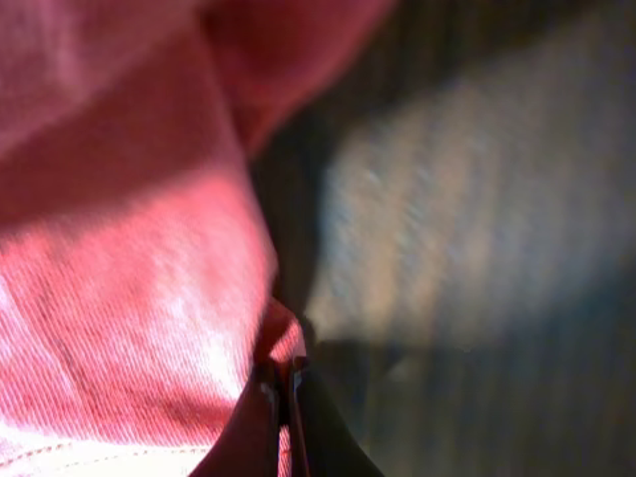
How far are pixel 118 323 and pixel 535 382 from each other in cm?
9.8

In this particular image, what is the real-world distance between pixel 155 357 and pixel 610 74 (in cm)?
11.4

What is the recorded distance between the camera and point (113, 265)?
9.3 cm

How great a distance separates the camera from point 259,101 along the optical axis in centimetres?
8.9

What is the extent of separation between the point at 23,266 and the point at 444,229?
0.10m

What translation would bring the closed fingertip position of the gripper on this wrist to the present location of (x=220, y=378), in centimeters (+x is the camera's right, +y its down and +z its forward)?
(-1.5, -0.1, 0.6)

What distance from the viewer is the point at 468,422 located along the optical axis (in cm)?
10.7

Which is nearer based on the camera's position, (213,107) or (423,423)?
(213,107)

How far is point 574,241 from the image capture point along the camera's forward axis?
0.321ft

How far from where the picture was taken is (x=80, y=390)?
9.8cm

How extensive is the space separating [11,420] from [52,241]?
0.05 m

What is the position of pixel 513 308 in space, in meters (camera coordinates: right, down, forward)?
(0.044, 0.016, 0.101)

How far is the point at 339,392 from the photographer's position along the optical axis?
4.17 inches

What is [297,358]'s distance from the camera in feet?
0.30

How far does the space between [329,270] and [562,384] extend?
0.06 metres

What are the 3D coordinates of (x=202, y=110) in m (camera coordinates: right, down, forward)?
(-0.024, -0.026, 0.086)

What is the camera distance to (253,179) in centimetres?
9.5

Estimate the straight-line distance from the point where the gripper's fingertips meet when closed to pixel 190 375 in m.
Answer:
0.02

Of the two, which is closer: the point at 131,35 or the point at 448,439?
the point at 131,35

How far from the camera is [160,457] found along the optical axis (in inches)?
4.17

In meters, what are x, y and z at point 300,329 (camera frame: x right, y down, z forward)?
(-0.004, 0.022, 0.102)

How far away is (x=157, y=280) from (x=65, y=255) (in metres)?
0.02

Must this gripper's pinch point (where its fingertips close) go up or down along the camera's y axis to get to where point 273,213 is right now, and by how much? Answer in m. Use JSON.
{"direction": "up", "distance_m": 0.040}

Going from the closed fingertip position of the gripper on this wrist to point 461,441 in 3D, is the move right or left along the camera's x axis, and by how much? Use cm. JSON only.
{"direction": "right", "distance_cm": 4.3}
